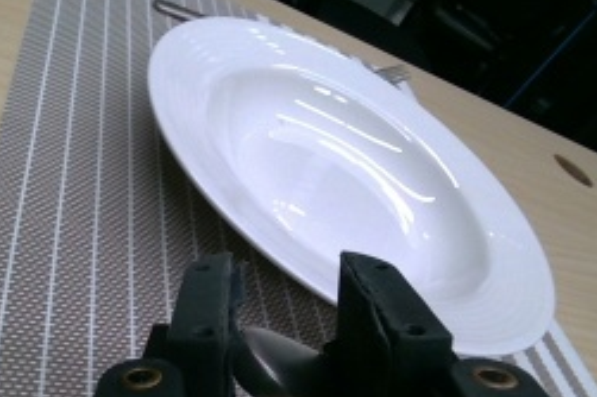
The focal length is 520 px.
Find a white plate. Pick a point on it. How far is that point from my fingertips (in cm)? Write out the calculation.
Where the fingertips would meet: pixel (289, 308), depth ≈ 11.4 cm
White plate: pixel (319, 160), depth ≈ 28.1 cm
Forward = object depth - fingertip depth = 28.1 - 11.4 = 16.7 cm
Right of the fingertips ≈ 3.1 cm
Down from the fingertips ≈ -6.9 cm
Total distance = √(forward² + right² + down²) = √(16.7² + 3.1² + (-6.9)²) = 18.3 cm
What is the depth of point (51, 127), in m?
0.208
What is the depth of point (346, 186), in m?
0.276
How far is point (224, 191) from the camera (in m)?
0.178
